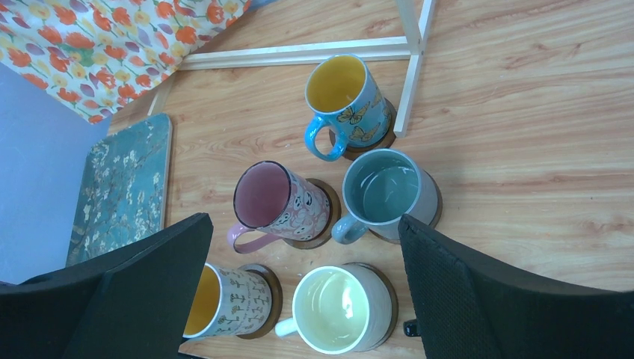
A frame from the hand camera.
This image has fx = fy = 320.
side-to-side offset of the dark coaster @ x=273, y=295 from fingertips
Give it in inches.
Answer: 2.2 in left.
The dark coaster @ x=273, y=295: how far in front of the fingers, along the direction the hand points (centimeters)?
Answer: ~9.3 cm.
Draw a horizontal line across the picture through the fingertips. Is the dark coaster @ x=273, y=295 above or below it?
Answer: Below.
